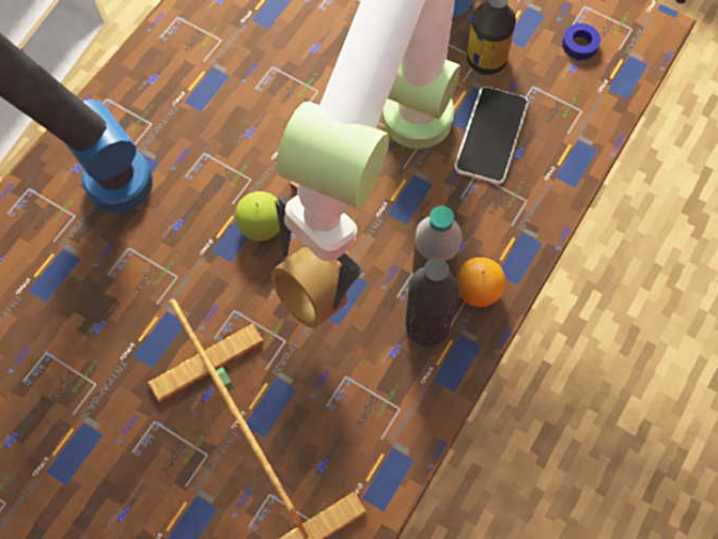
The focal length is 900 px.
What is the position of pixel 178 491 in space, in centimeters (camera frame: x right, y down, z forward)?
(-23.3, 28.7, 117.8)

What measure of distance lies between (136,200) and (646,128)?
4.625ft

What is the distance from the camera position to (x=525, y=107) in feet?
4.564

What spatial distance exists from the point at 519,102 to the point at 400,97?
22.1cm

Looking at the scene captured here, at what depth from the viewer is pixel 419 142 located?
135.4cm

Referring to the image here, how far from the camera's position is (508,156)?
1357mm

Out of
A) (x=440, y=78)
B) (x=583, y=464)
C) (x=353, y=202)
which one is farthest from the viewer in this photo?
(x=583, y=464)

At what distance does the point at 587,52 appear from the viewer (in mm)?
1417

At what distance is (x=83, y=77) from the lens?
91.26 inches

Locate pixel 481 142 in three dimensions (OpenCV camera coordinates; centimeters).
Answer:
(18.6, -19.3, 136.7)

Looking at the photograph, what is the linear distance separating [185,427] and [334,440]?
200 millimetres

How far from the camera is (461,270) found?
48.99 inches

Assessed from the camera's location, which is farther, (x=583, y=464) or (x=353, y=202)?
(x=583, y=464)

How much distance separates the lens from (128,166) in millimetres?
1297

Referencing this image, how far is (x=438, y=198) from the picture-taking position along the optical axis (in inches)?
52.76

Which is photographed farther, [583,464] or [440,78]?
[583,464]

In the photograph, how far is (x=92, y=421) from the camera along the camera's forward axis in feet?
3.989

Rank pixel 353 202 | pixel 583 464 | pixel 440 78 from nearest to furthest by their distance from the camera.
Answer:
pixel 353 202
pixel 440 78
pixel 583 464

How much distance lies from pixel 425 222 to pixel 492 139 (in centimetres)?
27.6

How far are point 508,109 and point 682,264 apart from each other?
2.976 ft

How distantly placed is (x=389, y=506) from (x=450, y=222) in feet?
1.225

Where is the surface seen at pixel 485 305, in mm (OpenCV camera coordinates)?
(175, 49, 1241)
